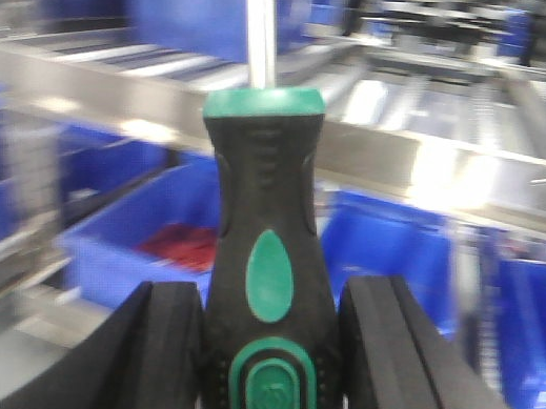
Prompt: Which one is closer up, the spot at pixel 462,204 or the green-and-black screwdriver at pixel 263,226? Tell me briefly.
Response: The nearer one is the green-and-black screwdriver at pixel 263,226.

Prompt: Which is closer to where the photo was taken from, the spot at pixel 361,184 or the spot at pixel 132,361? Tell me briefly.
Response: That's the spot at pixel 132,361.

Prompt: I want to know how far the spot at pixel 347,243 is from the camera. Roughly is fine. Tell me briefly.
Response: Roughly 51 inches from the viewpoint.

